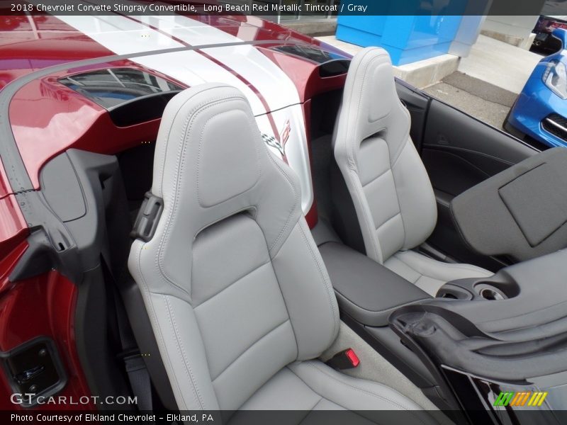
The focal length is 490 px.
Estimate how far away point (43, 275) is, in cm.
87.1
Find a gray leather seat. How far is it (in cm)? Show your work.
Position in the image: (388, 175)
Edges: (354, 58), (431, 294)
Span in pixels = √((431 − 354)² + (294 − 58)²) = 248 px
True span ≈ 80.4 cm
Depth = focal length × true span / span in pixels = 490 × 80.4 / 248 = 158.9 cm
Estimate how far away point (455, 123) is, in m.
1.796
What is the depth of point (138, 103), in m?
1.026
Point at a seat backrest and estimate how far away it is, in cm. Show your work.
Position in the image: (227, 256)
Edges: (208, 83), (239, 406)
Span in pixels = √((239 − 208)² + (406 − 83)²) = 324 px
True span ≈ 69.0 cm
Depth = focal length × true span / span in pixels = 490 × 69.0 / 324 = 104.4 cm
